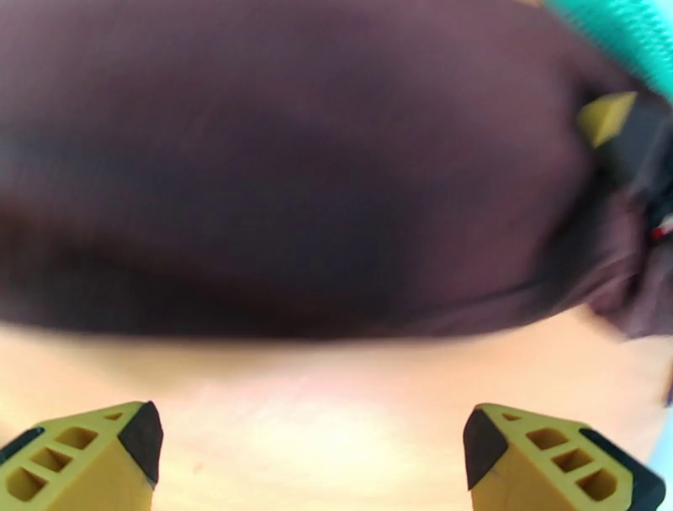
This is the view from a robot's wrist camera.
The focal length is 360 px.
the point at (120, 246) vs the point at (397, 220) closest - the point at (120, 246)
the point at (358, 421) vs the point at (160, 255) closest - the point at (160, 255)
sensor-to-point at (506, 366) distance - 7 inches
the point at (228, 392) depth - 5 inches
